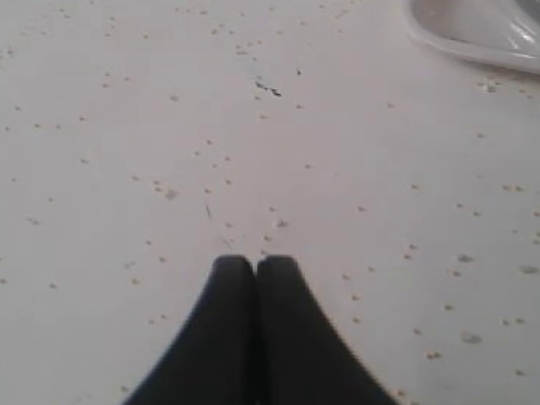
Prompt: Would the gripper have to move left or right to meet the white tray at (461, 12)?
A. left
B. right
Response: B

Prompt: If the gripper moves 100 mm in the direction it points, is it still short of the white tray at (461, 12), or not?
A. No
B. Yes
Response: B

